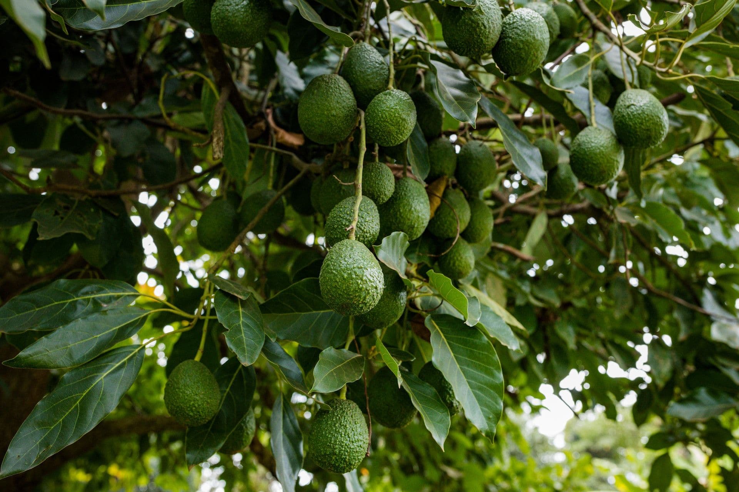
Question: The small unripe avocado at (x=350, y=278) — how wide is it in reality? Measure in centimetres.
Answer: about 6.4 cm

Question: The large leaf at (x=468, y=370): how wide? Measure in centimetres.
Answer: about 6.4 cm

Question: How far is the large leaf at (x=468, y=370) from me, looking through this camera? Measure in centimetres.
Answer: about 82.0 cm

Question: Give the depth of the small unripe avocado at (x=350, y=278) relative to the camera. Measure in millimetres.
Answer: about 695 mm

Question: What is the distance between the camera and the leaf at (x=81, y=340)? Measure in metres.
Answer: about 0.803 m

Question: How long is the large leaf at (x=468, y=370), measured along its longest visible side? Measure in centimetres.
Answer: about 15.2 cm

